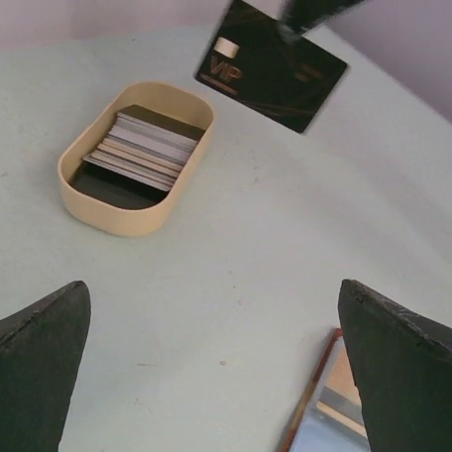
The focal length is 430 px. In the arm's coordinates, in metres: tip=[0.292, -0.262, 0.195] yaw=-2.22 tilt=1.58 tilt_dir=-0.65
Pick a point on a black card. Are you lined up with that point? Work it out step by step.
Black card: at (279, 74)
Spot straight below the gripper: (153, 436)
Offset right in the picture ≈ 0.043 m
Offset up in the picture ≈ 0.170 m
Picture right, in the arm's axes = (cos(yaw), sin(yaw)) = (cos(-2.22), sin(-2.22)) = (-0.605, -0.797)
Picture up, in the arm's axes = (-sin(yaw), cos(yaw)) = (0.797, -0.605)
Move = offset right × picture right + offset up × picture up = 0.043 × (-0.605, -0.797) + 0.170 × (0.797, -0.605) = (0.109, -0.137) m
Target = tip + move = (0.292, -0.262) + (0.109, -0.137) = (0.401, -0.399) m
Distance to move = √(0.109² + (-0.137)²) = 0.175 m
Lined up (within 0.02 m)? 0.175 ≥ 0.02, so no
